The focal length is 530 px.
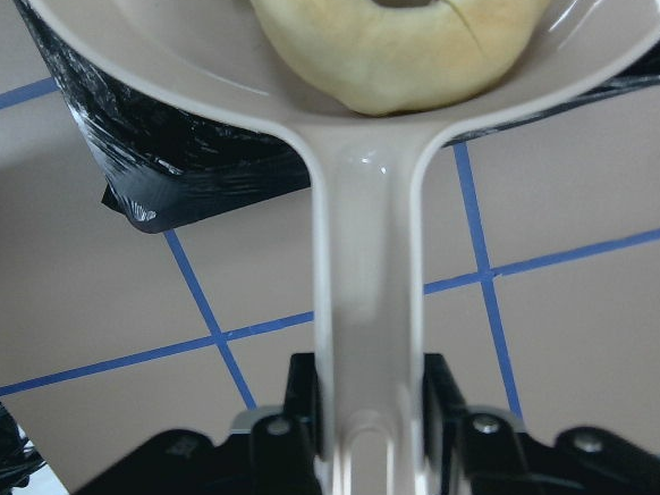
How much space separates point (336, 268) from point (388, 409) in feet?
0.14

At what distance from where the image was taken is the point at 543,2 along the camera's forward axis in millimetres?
174

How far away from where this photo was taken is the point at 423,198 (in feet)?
1.36

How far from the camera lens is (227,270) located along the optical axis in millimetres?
448

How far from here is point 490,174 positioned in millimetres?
404

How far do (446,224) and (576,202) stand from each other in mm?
101

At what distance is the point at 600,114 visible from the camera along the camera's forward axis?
0.38m

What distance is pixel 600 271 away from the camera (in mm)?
434

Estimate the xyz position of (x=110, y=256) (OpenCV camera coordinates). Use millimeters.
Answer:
(-184, 7, 447)

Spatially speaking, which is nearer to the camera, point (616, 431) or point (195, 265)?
point (195, 265)

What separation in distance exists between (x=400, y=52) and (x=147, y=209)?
0.20 m

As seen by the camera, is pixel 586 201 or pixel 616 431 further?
pixel 616 431

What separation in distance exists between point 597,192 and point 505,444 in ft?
1.18

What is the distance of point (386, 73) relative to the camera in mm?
167

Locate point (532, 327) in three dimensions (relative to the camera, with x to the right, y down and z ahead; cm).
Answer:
(17.6, 6.9, 45.9)

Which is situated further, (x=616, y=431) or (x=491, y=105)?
(x=616, y=431)

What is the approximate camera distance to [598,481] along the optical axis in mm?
96

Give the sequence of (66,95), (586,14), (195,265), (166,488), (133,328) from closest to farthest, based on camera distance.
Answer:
(166,488), (586,14), (66,95), (195,265), (133,328)

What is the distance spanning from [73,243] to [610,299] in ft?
1.49

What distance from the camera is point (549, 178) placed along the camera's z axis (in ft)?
1.32

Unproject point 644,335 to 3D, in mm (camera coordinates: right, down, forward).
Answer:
(273, 76, 457)

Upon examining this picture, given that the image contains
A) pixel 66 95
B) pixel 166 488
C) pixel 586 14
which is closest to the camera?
pixel 166 488

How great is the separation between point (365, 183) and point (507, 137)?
28.2cm
